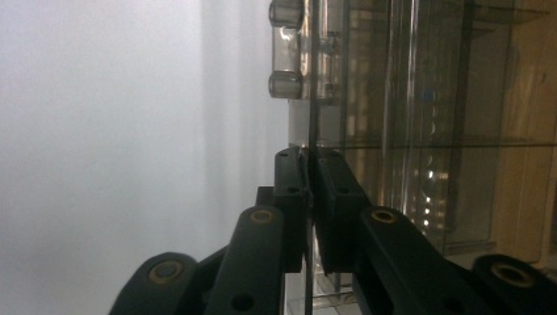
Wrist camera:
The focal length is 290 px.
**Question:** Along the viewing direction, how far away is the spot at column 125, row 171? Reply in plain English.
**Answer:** 17.8 cm from the camera.

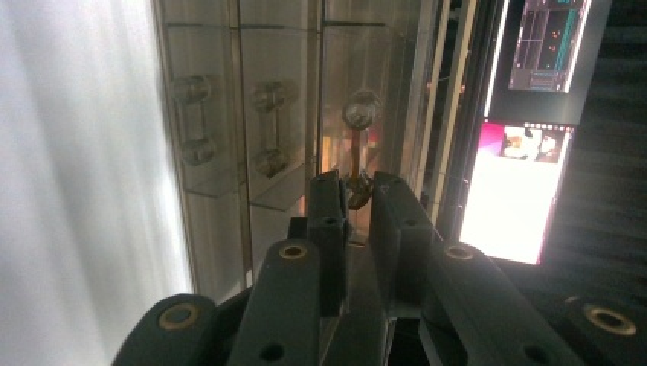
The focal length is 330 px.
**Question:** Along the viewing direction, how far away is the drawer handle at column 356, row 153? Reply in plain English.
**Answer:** 10.4 cm from the camera.

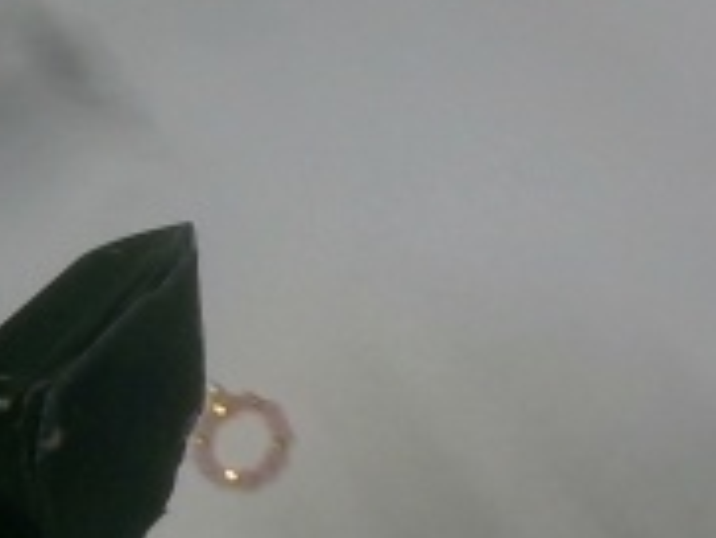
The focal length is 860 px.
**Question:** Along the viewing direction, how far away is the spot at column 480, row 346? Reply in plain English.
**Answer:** 24.7 cm from the camera.

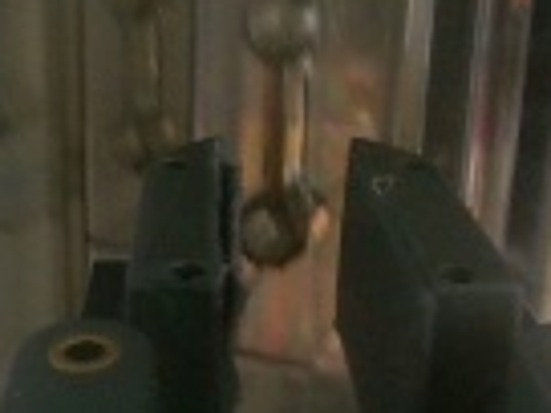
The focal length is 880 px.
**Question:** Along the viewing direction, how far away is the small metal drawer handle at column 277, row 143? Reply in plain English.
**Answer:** 12.1 cm from the camera.

